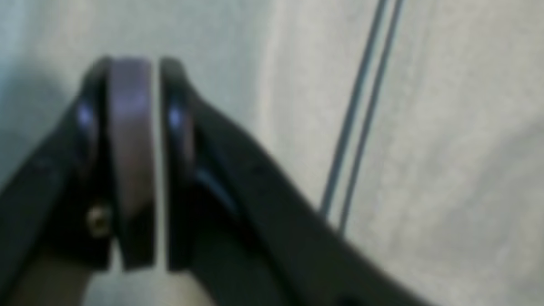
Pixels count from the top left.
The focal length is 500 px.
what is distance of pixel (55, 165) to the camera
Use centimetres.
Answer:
approx. 7.9 centimeters
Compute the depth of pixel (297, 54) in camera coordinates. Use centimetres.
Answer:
approx. 16.2 centimeters
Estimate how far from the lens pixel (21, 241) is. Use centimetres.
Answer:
approx. 6.2 centimeters
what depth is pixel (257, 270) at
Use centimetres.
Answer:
approx. 7.2 centimeters
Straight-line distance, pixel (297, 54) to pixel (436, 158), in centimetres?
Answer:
approx. 5.7 centimeters
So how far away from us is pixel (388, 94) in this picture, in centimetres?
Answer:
approx. 17.3 centimeters
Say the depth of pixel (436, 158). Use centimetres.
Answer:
approx. 17.9 centimeters
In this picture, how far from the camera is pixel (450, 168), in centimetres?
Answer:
approx. 18.1 centimeters
